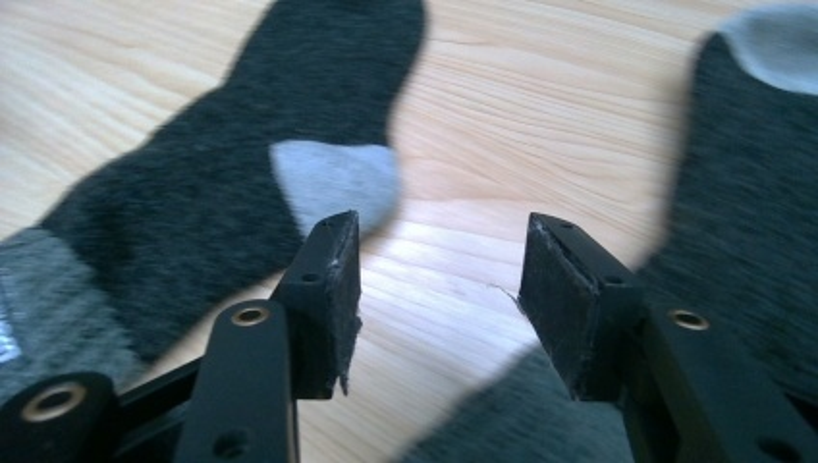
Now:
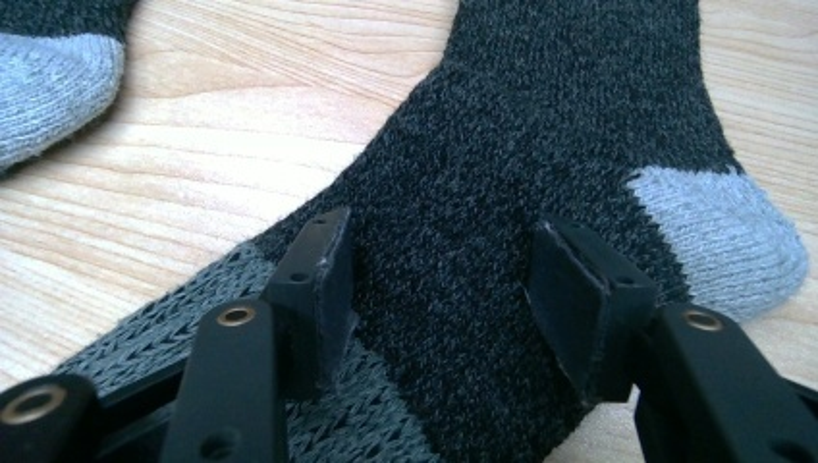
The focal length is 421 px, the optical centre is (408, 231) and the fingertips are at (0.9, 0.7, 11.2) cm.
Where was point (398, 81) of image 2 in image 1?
[621, 207]
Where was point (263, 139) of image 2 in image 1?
[514, 247]
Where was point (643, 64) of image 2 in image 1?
out of view
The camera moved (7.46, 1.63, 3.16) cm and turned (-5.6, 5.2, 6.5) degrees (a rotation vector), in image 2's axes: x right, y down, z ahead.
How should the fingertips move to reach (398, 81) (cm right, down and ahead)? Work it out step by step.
In image 1: (621, 207)
Lens distortion: small
With the camera's turn undone = (621, 207) rotated by (5.6, -5.2, -6.5) degrees = (571, 146)
Shift in x = 571 − 398 = 173 px
Pixels from centre = 571 − 408 = 163 px
Depth = (focal length × move right − pixels from centre × move ahead) ÷ shift = (421 × 7.46 − 163 × 3.16) ÷ 173 = (3140.66 − 515.08) ÷ 173 = 2625.58 ÷ 173 = 15.2 cm
Right of the camera = (x − centre x) × depth ÷ focal length = (398 − 408) × 15.2 ÷ 421 = -0.4 cm
Down from the camera = (y − centre y) × depth ÷ focal length = (81 − 231) × 15.2 ÷ 421 = -5.4 cm
Offset = (right, down, depth) − fingertips = (-0.4, -5.4, 15.2) − (0.9, 0.7, 11.2) = (-1.3, -6.1, 4.0) cm
Would the fingertips close on that exact spot? no
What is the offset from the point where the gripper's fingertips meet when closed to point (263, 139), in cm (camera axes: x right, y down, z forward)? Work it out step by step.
In image 1: (514, 247)
Lens distortion: small
With the camera's turn undone = (514, 247) rotated by (5.6, -5.2, -6.5) degrees = (473, 196)
Shift in x = 473 − 263 = 210 px
Pixels from centre = 473 − 408 = 65 px
Depth = (focal length × move right − pixels from centre × move ahead) ÷ shift = (421 × 7.46 − 65 × 3.16) ÷ 210 = (3140.66 − 205.4) ÷ 210 = 2935.26 ÷ 210 = 14.0 cm
Right of the camera = (x − centre x) × depth ÷ focal length = (263 − 408) × 14.0 ÷ 421 = -4.8 cm
Down from the camera = (y − centre y) × depth ÷ focal length = (139 − 231) × 14.0 ÷ 421 = -3.1 cm
Offset = (right, down, depth) − fingertips = (-4.8, -3.1, 14.0) − (0.9, 0.7, 11.2) = (-5.7, -3.8, 2.8) cm
Would the fingertips close on that exact spot? no
